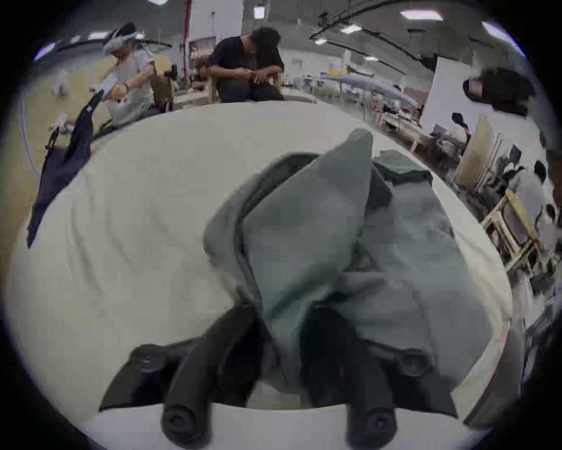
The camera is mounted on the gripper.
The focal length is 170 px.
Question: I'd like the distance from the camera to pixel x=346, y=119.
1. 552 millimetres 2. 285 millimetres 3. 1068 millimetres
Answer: 1.

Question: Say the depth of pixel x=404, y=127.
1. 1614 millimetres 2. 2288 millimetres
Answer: 2.

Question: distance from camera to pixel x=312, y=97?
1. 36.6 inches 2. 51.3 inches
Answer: 2.

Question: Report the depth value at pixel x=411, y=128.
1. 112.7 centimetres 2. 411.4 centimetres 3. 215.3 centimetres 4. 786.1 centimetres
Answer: 3.

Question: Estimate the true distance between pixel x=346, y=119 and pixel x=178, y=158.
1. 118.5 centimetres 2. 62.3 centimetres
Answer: 2.

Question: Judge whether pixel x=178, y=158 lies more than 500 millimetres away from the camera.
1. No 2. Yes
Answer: 1.

